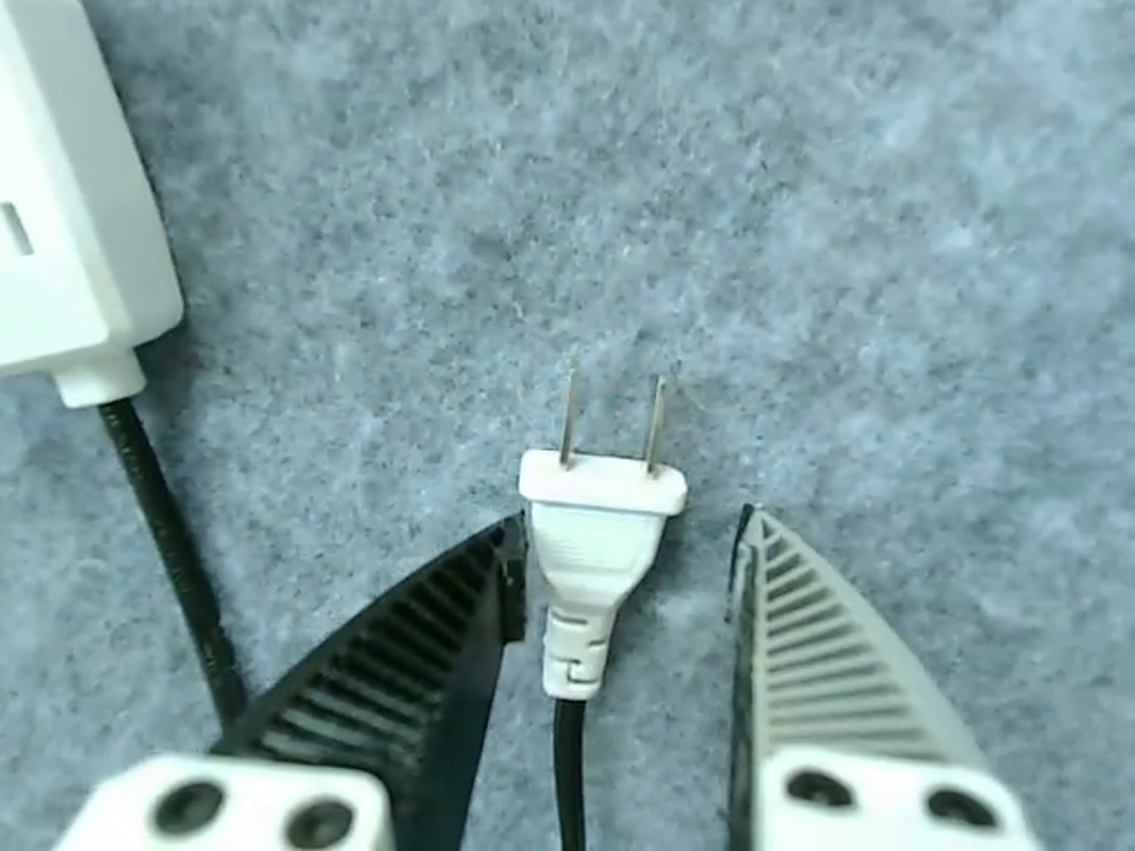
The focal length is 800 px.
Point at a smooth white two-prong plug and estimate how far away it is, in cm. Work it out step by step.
Location: (600, 513)
Edges: (533, 540), (663, 524)
Apparent size = √((663 - 533)² + (540 - 524)²) = 131 px
Actual size ≈ 1.9 cm
Distance = focal length × actual size / apparent size = 800 × 1.9 / 131 = 11.6 cm
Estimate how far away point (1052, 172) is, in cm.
10.9
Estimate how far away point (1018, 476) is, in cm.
12.0
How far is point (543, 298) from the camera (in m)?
0.119
